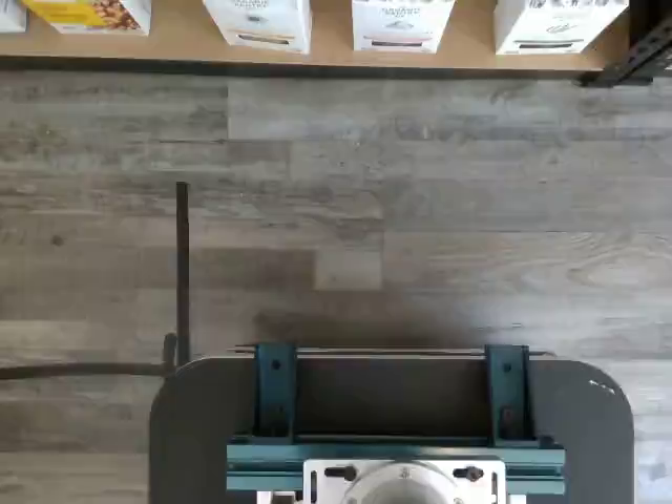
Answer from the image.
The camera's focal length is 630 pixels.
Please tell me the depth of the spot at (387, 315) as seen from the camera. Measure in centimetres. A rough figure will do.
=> approx. 99cm
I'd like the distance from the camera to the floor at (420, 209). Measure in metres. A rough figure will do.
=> approx. 0.99m
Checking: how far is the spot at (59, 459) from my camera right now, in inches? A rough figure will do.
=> approx. 39in
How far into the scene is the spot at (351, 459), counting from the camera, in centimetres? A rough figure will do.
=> approx. 60cm
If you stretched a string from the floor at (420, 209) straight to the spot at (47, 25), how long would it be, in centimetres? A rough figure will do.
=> approx. 61cm
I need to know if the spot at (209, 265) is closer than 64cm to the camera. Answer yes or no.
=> no
